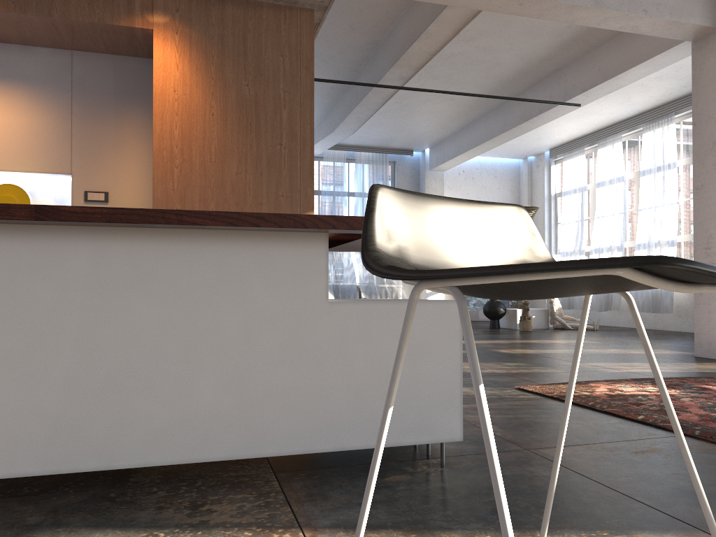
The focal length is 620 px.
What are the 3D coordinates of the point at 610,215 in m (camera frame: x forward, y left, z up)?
(12.24, -4.47, 1.32)

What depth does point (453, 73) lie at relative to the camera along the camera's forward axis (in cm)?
929

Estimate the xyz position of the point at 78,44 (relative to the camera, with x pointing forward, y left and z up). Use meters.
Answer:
(4.34, 2.15, 1.67)

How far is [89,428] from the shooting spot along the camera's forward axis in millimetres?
2027

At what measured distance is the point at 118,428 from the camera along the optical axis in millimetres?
2052

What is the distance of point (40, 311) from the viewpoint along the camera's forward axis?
1.99m

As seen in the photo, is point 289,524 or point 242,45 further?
point 242,45

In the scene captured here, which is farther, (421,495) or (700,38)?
(700,38)

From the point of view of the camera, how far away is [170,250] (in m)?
2.11

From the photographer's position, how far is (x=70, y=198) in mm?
4641

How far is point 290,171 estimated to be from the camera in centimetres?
435

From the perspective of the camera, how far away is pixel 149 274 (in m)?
2.09

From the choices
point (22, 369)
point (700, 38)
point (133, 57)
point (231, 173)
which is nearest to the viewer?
point (22, 369)

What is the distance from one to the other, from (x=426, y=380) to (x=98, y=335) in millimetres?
1175

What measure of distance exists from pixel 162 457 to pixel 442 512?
0.95 m

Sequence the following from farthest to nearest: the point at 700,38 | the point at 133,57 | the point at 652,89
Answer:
the point at 652,89, the point at 700,38, the point at 133,57

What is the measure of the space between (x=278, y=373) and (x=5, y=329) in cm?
88

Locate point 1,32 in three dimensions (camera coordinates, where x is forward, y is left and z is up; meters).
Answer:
(4.14, 2.56, 1.67)

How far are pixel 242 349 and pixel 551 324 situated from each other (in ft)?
33.1

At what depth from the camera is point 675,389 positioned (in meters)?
4.26

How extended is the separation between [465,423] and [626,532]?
1506mm

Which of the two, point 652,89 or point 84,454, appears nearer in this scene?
point 84,454

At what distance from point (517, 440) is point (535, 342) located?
5689 mm
